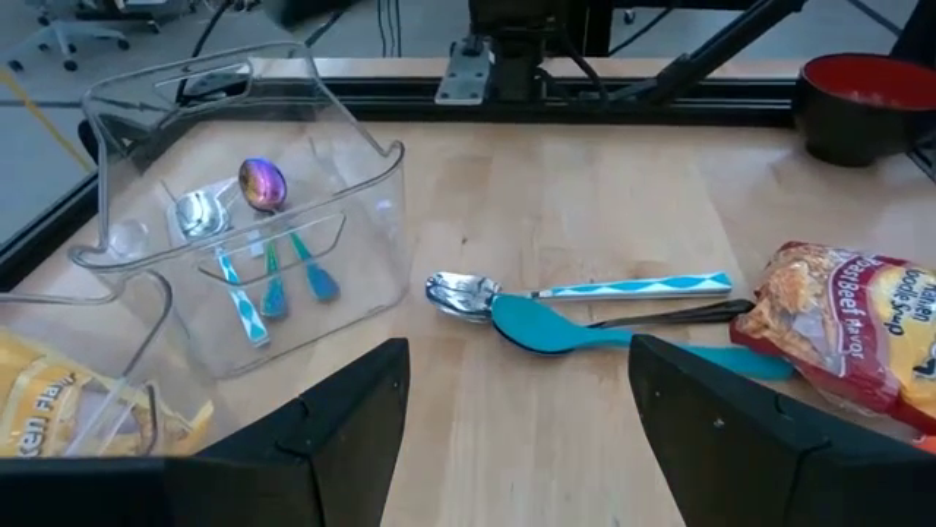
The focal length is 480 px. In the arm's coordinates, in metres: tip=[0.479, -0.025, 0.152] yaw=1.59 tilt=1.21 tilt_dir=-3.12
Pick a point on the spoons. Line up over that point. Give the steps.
Spoons: at (632, 289)
Going straight down, the gripper lands: below the picture
Error right in the picture ~ 0.091 m
Error up in the picture ~ 0.154 m
Picture right, in the arm's axes = (cos(yaw), sin(yaw)) = (cos(1.59), sin(1.59)) = (-0.019, 1.000)
Picture up, in the arm's axes = (-sin(yaw), cos(yaw)) = (-1.000, -0.019)
Move = error right * picture right + error up * picture up = 0.091 * (-0.019, 1.000) + 0.154 * (-1.000, -0.019) = (-0.156, 0.088) m
New position = tip + move = (0.479, -0.025) + (-0.156, 0.088) = (0.323, 0.063) m
Length of the move = sqrt((-0.156)**2 + 0.088**2) = 0.179 m
Lined up to begin with (within 0.02 m)? 0.179 >= 0.02, so no
